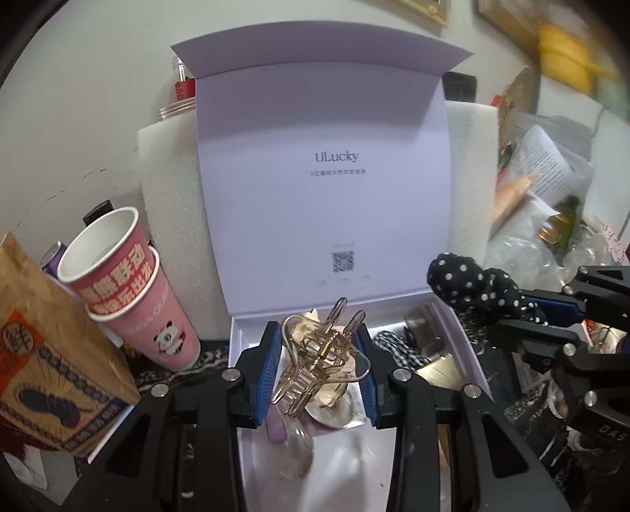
Input: Report the depth value at the surface at (x=408, y=391).
Output: Approx. 69 mm.
Input: Order the surface at (x=403, y=323) and the surface at (x=121, y=332) by distance to the camera: which is closest?
Output: The surface at (x=121, y=332).
Input: Estimate the distance that separates the surface at (x=379, y=137) and the surface at (x=281, y=280).
Output: Approx. 151 mm.
Input: checking depth order, the surface at (x=379, y=137) or the surface at (x=281, y=280) nearer the camera?
Output: The surface at (x=379, y=137).
Input: I'd like the distance from the camera to the surface at (x=309, y=117).
Output: Approx. 166 mm.
